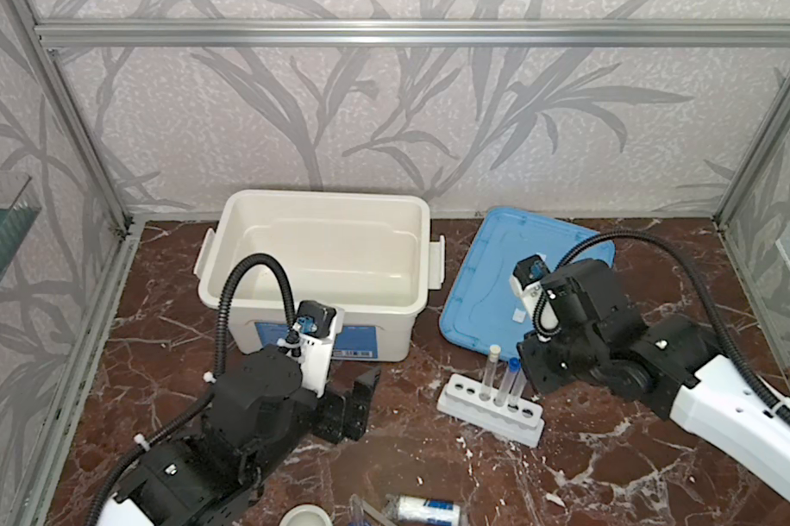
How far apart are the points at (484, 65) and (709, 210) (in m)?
0.582
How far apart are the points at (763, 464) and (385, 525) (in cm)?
51.8
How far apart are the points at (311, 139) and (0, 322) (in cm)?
57.8
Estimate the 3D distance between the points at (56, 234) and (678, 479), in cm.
106.0
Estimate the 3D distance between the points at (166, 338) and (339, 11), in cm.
60.2
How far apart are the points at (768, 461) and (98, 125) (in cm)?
110.5
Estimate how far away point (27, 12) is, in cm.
93.5
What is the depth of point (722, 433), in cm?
51.0
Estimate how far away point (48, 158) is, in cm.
105.2
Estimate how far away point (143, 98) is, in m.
1.081
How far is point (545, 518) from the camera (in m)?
0.878
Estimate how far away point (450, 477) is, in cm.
91.5
